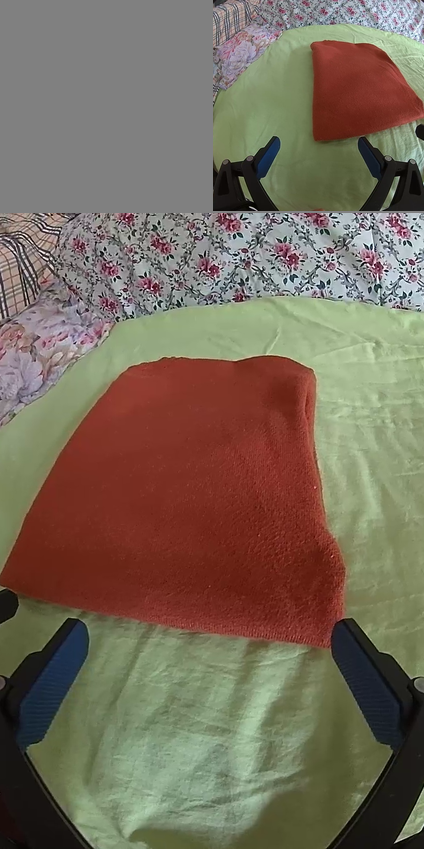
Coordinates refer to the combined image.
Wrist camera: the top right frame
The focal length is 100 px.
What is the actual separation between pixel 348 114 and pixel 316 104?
0.169 ft

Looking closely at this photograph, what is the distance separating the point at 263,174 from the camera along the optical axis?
0.203ft

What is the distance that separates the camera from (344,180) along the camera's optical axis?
4.35 inches

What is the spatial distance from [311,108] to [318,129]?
0.178 feet

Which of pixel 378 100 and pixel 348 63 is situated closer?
pixel 378 100

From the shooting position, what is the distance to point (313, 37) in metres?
0.37

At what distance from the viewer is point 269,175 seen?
0.12m

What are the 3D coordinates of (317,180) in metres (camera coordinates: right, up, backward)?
(-0.002, -0.108, -0.116)

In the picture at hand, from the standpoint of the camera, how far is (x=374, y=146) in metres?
0.13

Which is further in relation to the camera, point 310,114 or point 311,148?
point 310,114

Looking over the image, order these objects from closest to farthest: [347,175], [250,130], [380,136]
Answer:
[347,175], [380,136], [250,130]

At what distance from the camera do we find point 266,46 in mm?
404

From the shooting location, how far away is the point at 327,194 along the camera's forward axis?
10.2cm

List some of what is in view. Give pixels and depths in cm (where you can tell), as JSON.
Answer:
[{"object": "green sheet", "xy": [264, 100], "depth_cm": 21.7}, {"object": "floral quilt", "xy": [353, 12]}]

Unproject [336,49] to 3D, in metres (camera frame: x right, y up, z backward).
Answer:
(0.050, 0.155, -0.245)

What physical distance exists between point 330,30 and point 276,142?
50.3cm

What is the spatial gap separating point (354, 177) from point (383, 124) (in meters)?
0.09

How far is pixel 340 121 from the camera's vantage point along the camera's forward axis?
0.459 ft
